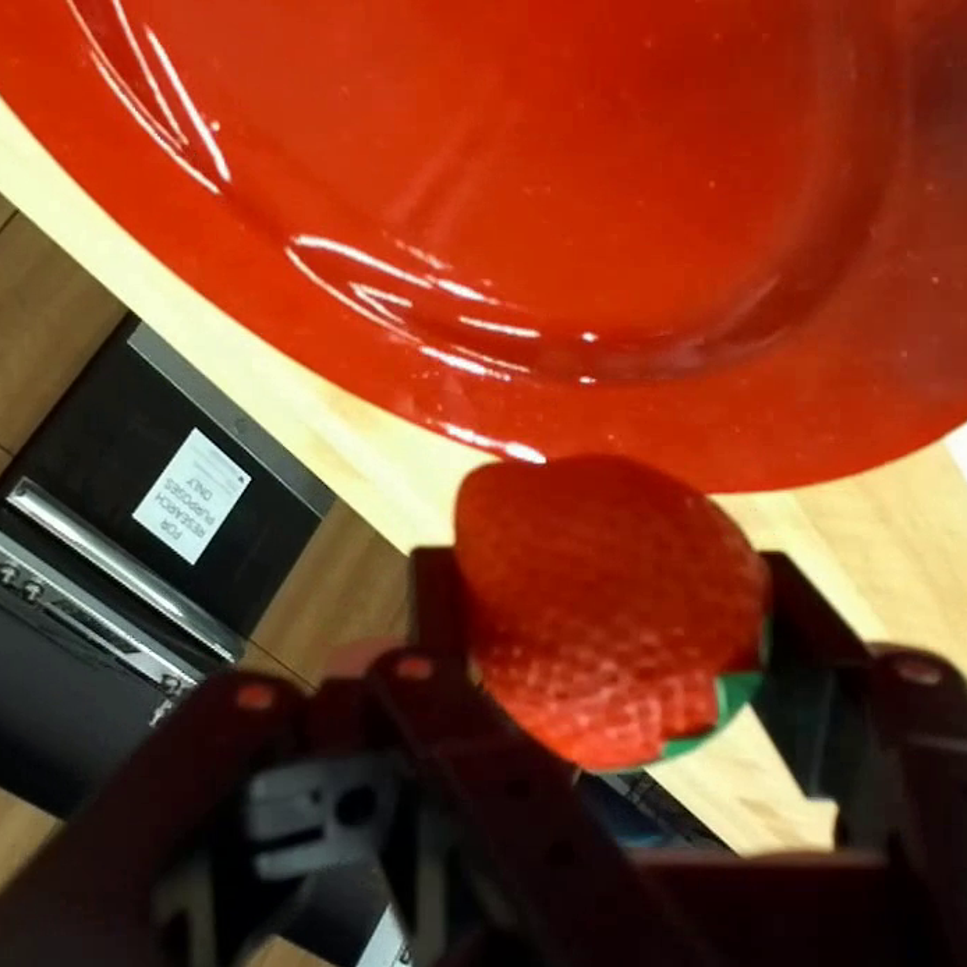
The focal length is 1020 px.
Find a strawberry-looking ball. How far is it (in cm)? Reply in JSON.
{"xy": [612, 615], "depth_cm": 13.9}
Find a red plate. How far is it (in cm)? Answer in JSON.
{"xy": [556, 138], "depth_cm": 22.1}
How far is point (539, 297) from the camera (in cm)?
26.9
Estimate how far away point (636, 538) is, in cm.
14.5
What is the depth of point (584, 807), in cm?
9.2
